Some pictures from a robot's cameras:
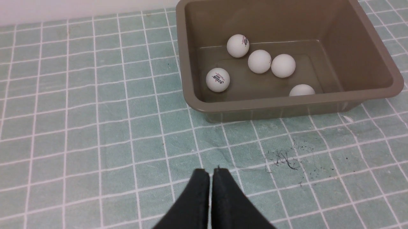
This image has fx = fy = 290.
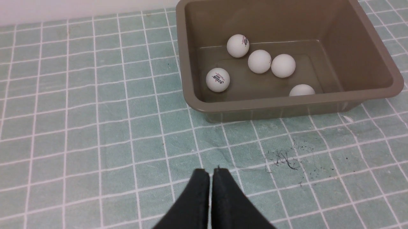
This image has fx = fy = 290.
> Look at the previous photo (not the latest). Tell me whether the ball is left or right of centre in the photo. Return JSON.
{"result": "right"}
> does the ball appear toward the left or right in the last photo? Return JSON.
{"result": "right"}
